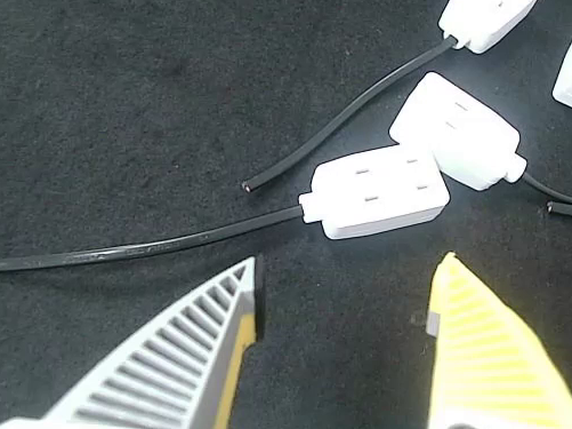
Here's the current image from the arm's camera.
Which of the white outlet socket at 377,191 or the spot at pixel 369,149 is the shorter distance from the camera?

The white outlet socket at 377,191.

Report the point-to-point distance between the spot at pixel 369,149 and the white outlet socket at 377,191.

Roughly 4.1 cm.

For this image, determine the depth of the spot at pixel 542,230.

Roughly 22.1 cm.

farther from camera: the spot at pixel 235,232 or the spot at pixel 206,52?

The spot at pixel 206,52.

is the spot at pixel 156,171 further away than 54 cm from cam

No.

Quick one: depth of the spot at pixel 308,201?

Roughly 20.3 cm.

